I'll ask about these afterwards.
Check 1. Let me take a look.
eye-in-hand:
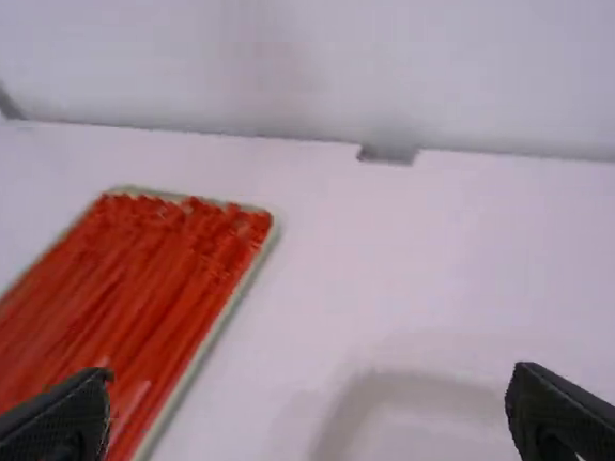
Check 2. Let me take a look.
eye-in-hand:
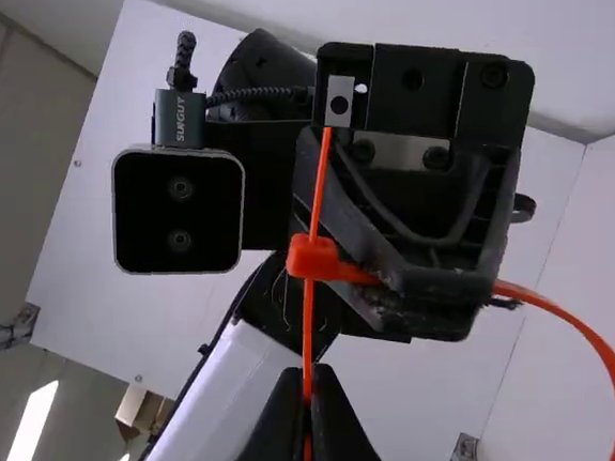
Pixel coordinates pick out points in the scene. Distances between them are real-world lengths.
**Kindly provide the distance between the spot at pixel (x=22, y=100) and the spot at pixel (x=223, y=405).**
80.9 inches

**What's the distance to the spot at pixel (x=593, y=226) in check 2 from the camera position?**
27.4 inches

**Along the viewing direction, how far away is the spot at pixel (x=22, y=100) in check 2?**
71.3 inches

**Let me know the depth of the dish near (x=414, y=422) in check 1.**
10.9 inches

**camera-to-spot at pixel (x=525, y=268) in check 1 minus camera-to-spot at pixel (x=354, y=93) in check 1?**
-5.6 inches

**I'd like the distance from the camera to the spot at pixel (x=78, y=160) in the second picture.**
34.3 inches

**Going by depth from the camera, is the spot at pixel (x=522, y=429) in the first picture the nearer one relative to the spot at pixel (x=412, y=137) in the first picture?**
yes

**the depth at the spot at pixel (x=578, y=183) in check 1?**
15.5 inches

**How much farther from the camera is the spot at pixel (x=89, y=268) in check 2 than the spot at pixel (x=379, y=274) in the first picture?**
19.2 inches

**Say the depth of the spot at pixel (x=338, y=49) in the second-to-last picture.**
17.9 inches

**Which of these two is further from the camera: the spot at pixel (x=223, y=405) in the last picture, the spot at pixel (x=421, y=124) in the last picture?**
the spot at pixel (x=223, y=405) in the last picture

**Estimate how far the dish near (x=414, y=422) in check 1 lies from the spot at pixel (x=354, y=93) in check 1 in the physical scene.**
14.0 inches

